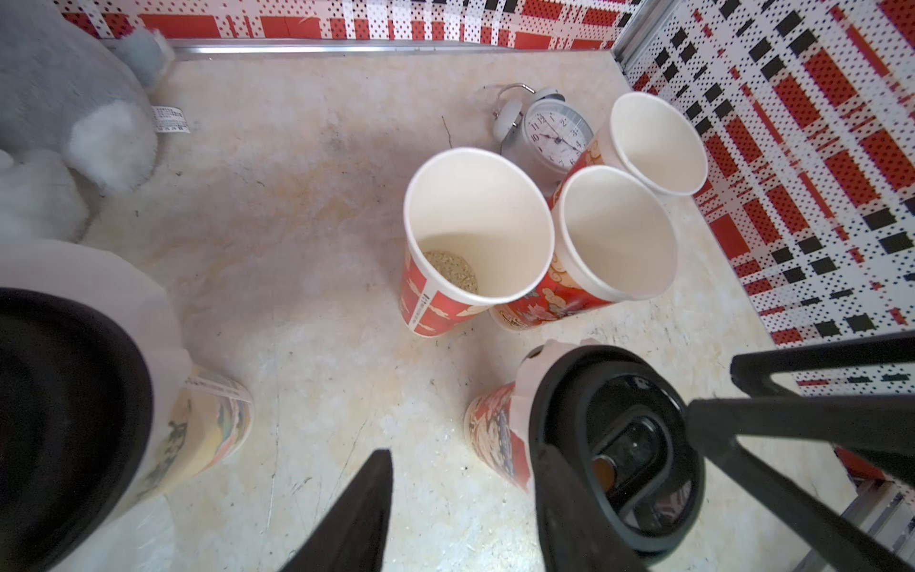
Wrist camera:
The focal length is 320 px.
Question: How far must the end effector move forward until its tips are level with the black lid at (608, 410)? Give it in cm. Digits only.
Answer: 4.4

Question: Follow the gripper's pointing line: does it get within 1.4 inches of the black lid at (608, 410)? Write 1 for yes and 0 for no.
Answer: 0

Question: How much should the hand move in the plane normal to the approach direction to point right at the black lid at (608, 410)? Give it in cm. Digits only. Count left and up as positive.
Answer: -6.6, -2.7

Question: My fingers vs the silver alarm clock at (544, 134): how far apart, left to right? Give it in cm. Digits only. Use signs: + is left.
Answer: -10.1

